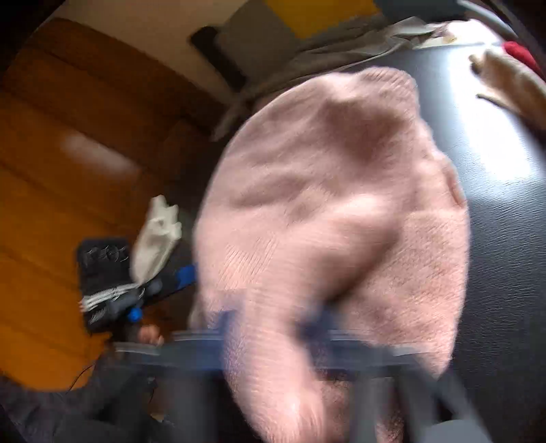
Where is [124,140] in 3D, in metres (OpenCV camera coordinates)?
(-0.842, -0.533, 0.874)

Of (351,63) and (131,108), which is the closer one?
(351,63)

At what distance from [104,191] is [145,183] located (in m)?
0.247

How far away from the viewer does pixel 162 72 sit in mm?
953

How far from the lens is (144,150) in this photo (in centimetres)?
96.7

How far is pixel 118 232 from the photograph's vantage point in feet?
2.950

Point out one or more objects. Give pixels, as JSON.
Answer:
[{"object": "white cloth", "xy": [157, 239]}]

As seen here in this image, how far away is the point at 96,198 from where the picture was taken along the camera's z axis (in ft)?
2.634

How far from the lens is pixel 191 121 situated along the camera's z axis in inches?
44.93

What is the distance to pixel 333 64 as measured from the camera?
19.27 inches

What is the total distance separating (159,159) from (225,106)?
2.130ft

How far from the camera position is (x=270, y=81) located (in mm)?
724

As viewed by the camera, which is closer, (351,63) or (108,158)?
(351,63)

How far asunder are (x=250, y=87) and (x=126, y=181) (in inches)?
33.23

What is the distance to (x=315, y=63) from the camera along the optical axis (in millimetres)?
535

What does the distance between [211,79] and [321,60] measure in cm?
92.5

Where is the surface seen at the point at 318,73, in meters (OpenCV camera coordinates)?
(0.154, -0.547, 0.539)
